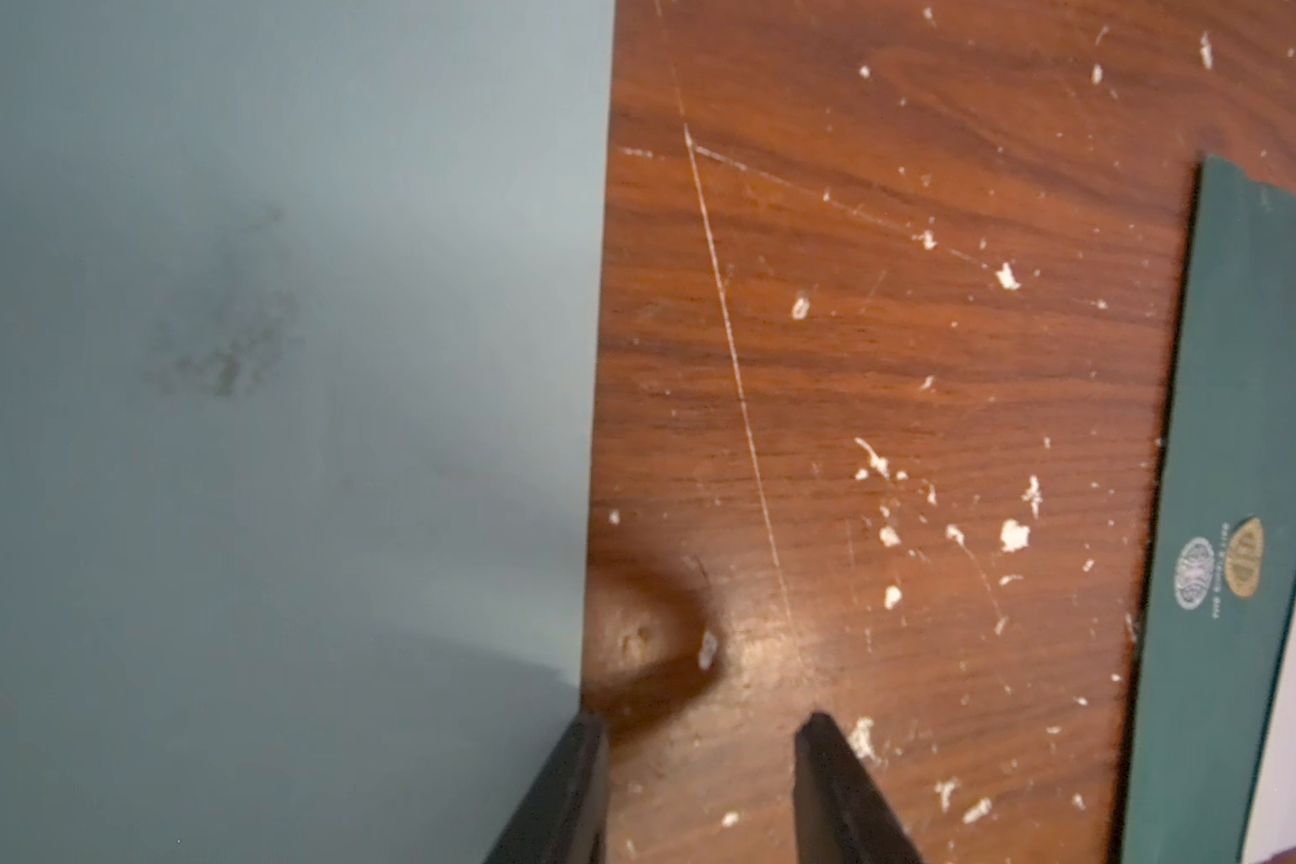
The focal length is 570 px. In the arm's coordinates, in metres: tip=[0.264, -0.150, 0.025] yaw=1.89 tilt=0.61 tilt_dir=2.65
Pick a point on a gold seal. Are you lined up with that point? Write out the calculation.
Gold seal: at (1243, 559)
Going straight down, the gripper lands at: (685, 711)
Error right in the picture ≈ 0.196 m
Error up in the picture ≈ -0.004 m
Picture right, in the arm's axes = (cos(yaw), sin(yaw)) = (cos(1.89), sin(1.89)) = (-0.314, 0.949)
Picture up, in the arm's axes = (-sin(yaw), cos(yaw)) = (-0.949, -0.314)
Move = error right × picture right + error up × picture up = 0.196 × (-0.314, 0.949) + (-0.004) × (-0.949, -0.314) = (-0.058, 0.187) m
Target = tip + move = (0.264, -0.150) + (-0.058, 0.187) = (0.206, 0.037) m
Distance to move = √((-0.058)² + 0.187²) = 0.196 m
Lined up (within 0.02 m)? 0.196 ≥ 0.02, so no
